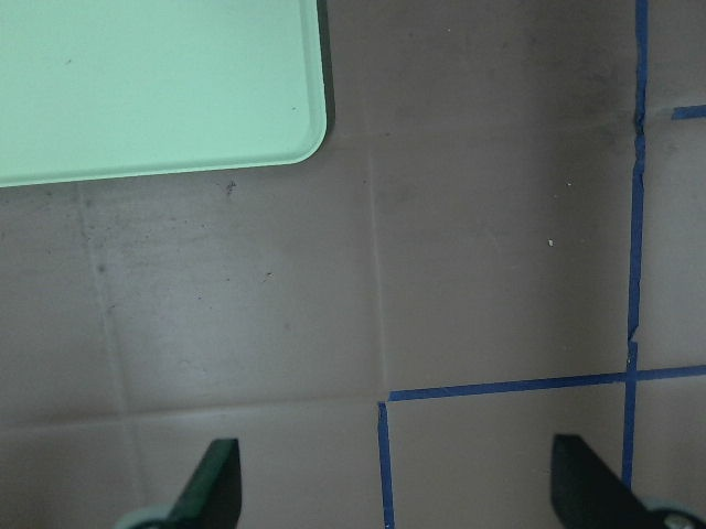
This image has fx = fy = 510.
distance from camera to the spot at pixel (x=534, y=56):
0.421 m.
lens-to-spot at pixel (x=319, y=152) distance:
0.436 m.
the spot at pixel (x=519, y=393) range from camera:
0.489 m.
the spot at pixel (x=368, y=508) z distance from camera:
0.515 m.
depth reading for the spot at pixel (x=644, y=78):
0.426 m.
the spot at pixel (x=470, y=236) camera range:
0.454 m.
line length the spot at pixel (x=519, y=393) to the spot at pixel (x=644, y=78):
0.299 m.
